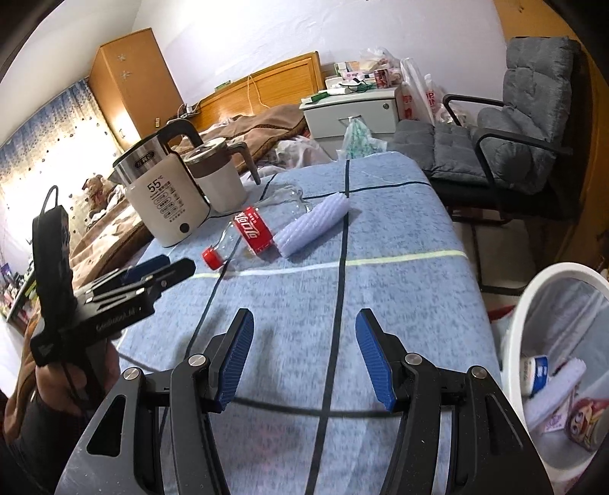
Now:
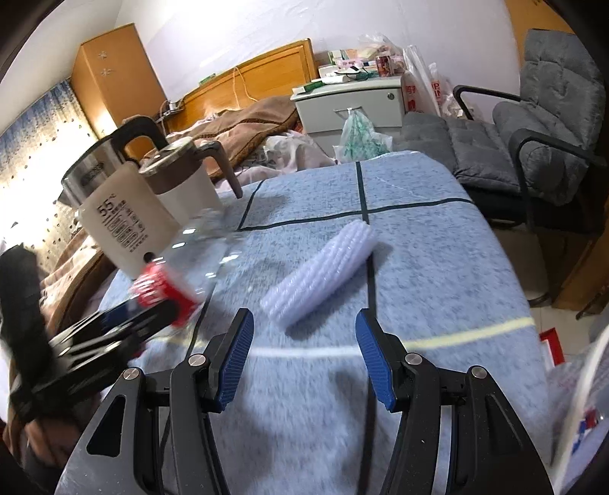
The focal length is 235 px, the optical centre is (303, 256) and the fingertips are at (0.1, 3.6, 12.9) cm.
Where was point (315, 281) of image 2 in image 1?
[307, 225]
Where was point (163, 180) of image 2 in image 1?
[202, 168]
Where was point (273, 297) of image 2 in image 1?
[280, 234]
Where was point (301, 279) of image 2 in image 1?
[299, 223]
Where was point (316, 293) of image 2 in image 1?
[308, 232]
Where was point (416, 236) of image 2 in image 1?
[379, 204]
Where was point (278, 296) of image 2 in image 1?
[284, 232]
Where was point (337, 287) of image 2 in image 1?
[322, 231]
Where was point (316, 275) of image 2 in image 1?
[308, 222]
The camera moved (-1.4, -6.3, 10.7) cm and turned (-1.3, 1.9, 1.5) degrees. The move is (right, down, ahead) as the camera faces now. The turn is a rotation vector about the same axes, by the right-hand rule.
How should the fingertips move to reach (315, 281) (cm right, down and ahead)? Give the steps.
Same point in image 1: (307, 225)
Lens distortion: small
Corrected for the turn = (307, 225) rotated by (1.3, -1.9, -1.5) degrees = (298, 220)
Disparity in y = 220 − 281 = -61 px
Pixels from centre = 220 − 256 = -36 px
Depth = (focal length × move down − pixels from centre × move ahead) ÷ disparity = (235 × (-6.3) − (-36) × 10.7) ÷ (-61) = (-1480.5 − (-385.2)) ÷ (-61) = -1095.3 ÷ (-61) = 18.0 cm
Right of the camera = (x − centre x) × depth ÷ focal length = (315 − 303) × 18.0 ÷ 235 = 0.9 cm
Down from the camera = (y − centre y) × depth ÷ focal length = (281 − 256) × 18.0 ÷ 235 = 1.9 cm
From the fingertips = (right, down, depth) − fingertips = (0.9, 1.9, 18.0) − (0.1, 3.6, 12.9) = (0.8, -1.7, 5.1) cm
Would the fingertips close on that exact spot? no
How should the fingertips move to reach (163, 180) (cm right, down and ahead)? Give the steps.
Same point in image 1: (202, 168)
Lens distortion: too large to triangulate
Depth by eye ≈ 25.2 cm
Right of the camera ≈ -18.0 cm
Down from the camera ≈ -9.8 cm
From the fingertips = (right, down, depth) − fingertips = (-18.0, -9.8, 25.2) − (0.1, 3.6, 12.9) = (-18.1, -13.4, 12.3) cm
Would the fingertips close on that exact spot? no
